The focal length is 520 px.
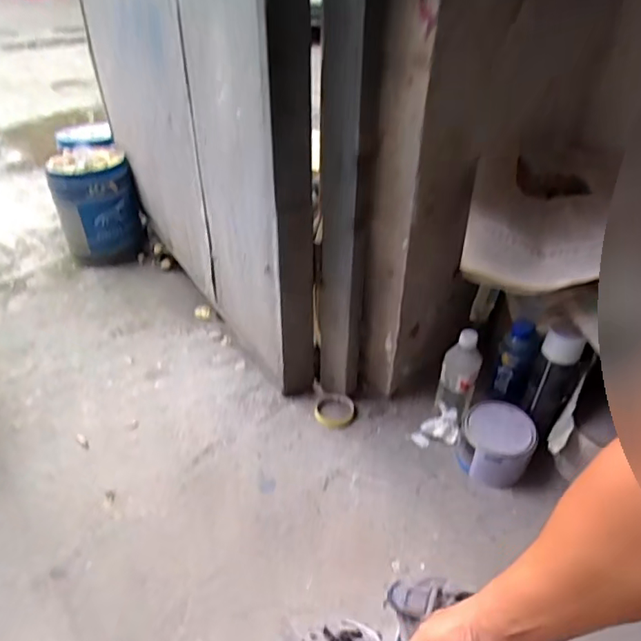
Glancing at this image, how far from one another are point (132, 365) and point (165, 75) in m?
0.742

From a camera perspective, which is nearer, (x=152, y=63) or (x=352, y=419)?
(x=352, y=419)

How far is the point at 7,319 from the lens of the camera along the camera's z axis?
167.0 centimetres

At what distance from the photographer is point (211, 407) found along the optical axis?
116.6 centimetres

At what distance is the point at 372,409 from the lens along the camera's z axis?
44.54 inches

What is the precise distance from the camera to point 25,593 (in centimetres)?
82.2

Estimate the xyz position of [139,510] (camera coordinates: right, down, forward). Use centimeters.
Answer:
(-31.5, 33.3, 92.9)

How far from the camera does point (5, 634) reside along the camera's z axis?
2.538ft

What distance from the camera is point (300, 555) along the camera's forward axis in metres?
0.878

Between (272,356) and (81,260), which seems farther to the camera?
(81,260)

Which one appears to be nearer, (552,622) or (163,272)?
(552,622)

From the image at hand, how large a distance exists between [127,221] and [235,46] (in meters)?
1.191

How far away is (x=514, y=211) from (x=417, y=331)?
0.300m

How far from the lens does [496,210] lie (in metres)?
0.923

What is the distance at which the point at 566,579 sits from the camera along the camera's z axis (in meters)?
0.368

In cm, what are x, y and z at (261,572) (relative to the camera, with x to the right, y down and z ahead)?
(-9.4, 40.7, 85.4)

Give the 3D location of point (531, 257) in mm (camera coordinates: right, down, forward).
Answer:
(353, -105, 865)

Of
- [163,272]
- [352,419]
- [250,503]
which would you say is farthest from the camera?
[163,272]

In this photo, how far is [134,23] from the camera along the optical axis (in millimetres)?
1292

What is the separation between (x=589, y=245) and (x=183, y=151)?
924mm

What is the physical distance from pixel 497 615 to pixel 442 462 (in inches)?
24.46

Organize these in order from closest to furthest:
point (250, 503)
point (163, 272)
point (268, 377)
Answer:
point (250, 503) → point (268, 377) → point (163, 272)

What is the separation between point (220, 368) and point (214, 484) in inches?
15.39
